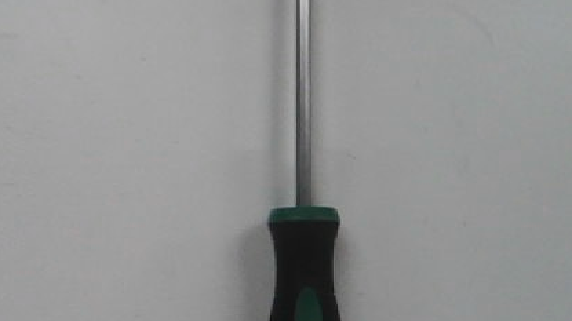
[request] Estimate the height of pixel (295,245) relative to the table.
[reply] 0.025 m.
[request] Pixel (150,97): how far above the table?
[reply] 0.000 m.
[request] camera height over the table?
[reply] 0.254 m.
